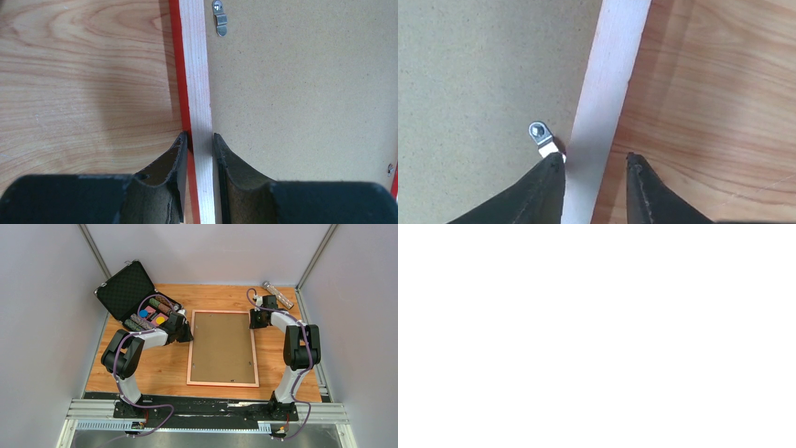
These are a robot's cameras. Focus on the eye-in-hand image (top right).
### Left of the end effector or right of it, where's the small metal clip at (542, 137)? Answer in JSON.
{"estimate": "left"}

